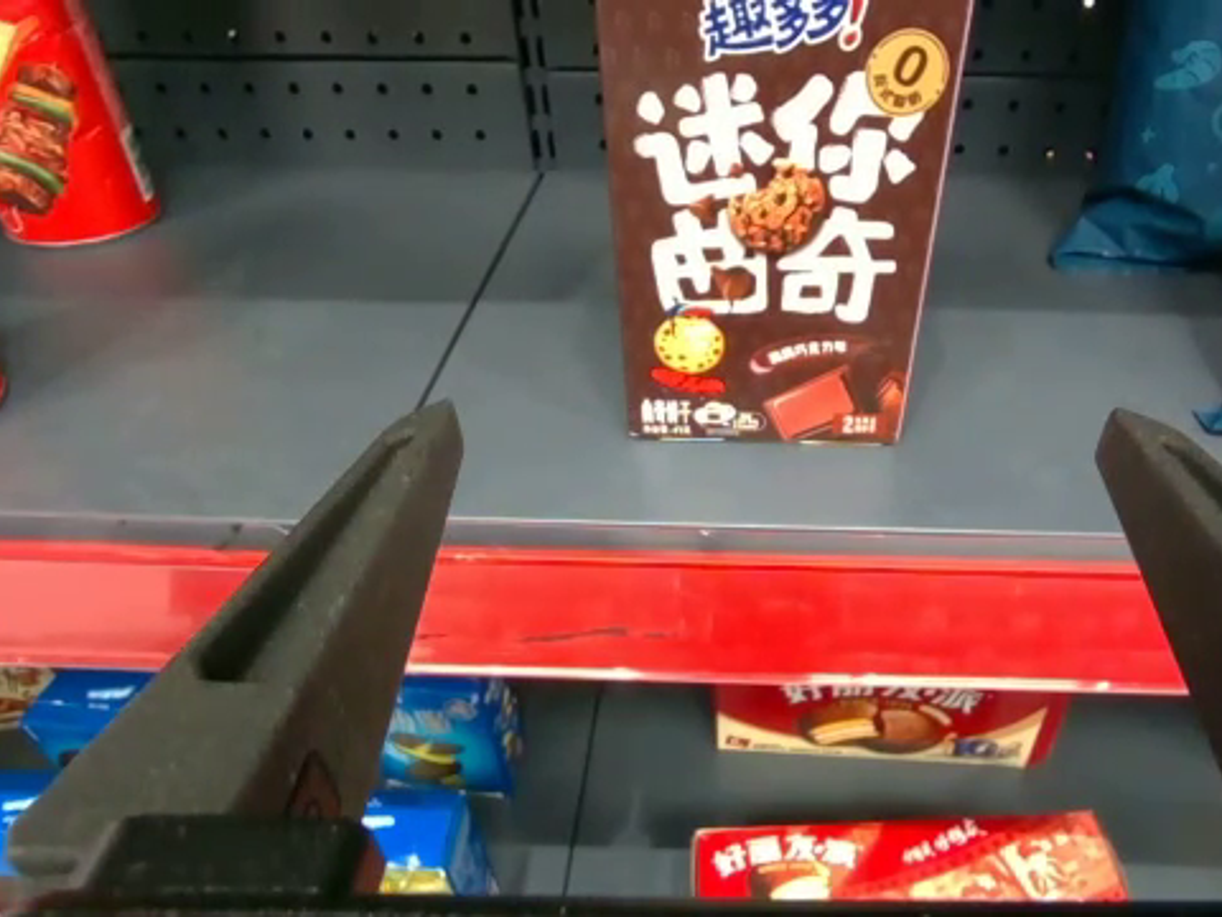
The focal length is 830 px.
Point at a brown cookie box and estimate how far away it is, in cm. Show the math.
Position in the image: (777, 217)
Edges: (614, 221), (935, 221)
Size in pixels = 935 - 614 = 321 px
Actual size ~ 9.6 cm
Depth = focal length * actual size / size in pixels = 830 * 9.6 / 321 = 24.8 cm
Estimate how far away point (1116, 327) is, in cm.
35.0
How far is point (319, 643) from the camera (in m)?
0.080
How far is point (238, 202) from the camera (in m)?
0.440
